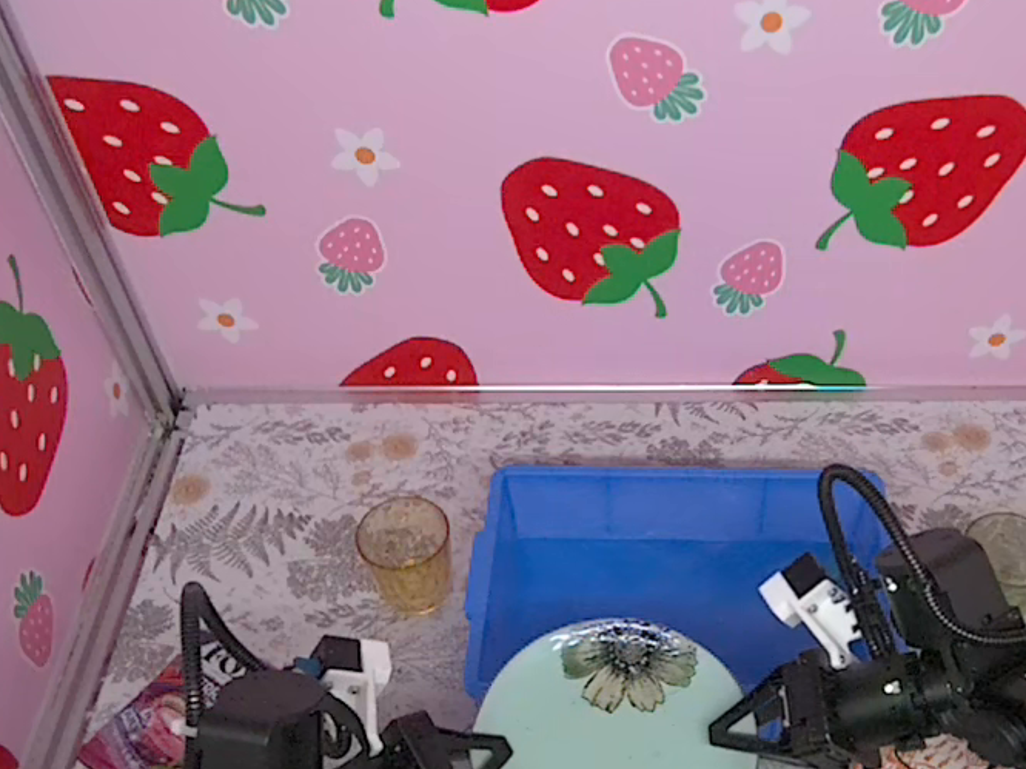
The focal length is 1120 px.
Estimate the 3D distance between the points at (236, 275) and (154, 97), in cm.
19.5
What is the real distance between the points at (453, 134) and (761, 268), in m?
0.337
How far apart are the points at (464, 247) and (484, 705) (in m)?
0.534
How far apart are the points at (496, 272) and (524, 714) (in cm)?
52.7
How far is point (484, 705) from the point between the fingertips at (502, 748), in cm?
3.4
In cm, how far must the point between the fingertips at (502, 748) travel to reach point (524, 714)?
3.6
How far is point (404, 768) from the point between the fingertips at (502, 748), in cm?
10.3
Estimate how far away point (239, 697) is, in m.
0.617
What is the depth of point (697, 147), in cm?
104.7
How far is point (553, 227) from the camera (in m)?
1.118
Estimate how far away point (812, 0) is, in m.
0.948
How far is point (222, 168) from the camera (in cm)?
106.1
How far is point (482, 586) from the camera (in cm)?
97.2
